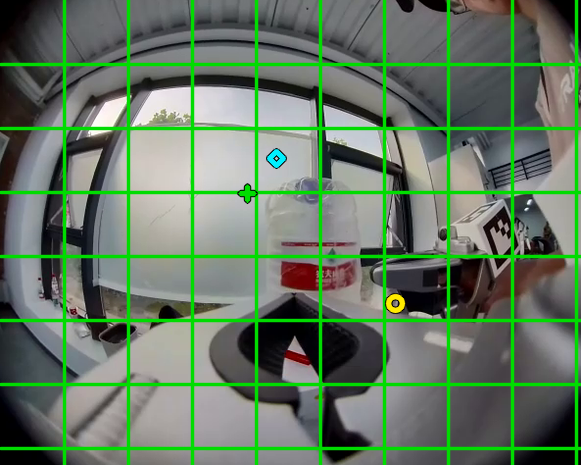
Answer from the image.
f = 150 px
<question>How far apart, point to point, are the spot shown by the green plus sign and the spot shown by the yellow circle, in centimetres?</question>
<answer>163.0 cm</answer>
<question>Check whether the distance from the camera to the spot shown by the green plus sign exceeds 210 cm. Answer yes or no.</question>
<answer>No</answer>
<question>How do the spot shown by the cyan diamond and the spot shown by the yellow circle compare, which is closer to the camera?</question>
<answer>The spot shown by the cyan diamond</answer>
